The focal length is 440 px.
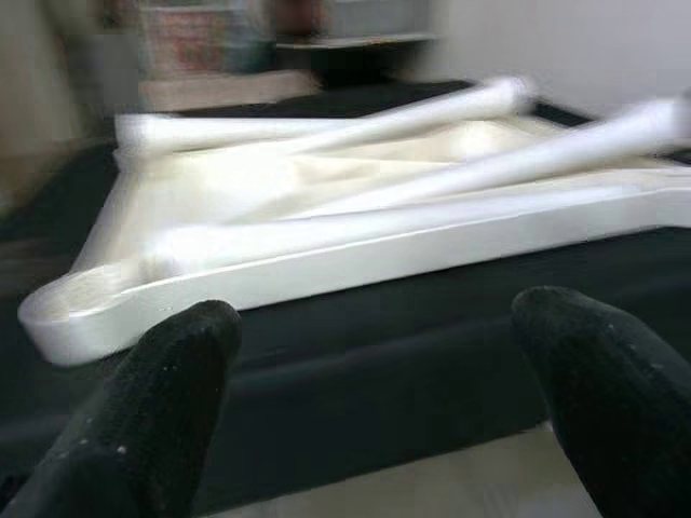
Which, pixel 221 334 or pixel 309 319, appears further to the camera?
pixel 309 319

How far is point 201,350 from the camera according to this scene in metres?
0.08

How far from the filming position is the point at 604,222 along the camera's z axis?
308 millimetres

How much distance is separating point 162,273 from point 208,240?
0.03 metres

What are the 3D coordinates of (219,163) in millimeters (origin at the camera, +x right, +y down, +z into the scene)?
(-134, -100, 458)

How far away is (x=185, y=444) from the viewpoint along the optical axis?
0.231 feet

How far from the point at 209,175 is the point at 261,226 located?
188 millimetres

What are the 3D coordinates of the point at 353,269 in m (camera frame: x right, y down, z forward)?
(0.003, 0.006, 0.280)

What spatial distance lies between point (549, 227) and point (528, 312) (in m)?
0.23

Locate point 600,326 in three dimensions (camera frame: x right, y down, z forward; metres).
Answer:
(0.043, 0.011, 0.074)

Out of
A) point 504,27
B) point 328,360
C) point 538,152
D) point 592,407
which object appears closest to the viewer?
point 592,407

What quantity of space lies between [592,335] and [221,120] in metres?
0.48

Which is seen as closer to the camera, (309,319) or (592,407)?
(592,407)

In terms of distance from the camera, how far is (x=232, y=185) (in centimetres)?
42.6

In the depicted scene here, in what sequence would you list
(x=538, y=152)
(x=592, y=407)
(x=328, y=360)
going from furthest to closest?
(x=538, y=152), (x=328, y=360), (x=592, y=407)

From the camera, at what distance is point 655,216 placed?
31.2 cm

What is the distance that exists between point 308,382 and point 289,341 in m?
0.03

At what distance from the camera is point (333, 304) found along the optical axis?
0.27 m

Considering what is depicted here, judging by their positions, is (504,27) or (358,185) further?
(504,27)

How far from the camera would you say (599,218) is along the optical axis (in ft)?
1.00

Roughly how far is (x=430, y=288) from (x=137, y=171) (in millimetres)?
346

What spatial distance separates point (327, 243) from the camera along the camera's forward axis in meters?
0.29

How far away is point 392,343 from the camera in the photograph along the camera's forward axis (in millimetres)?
247
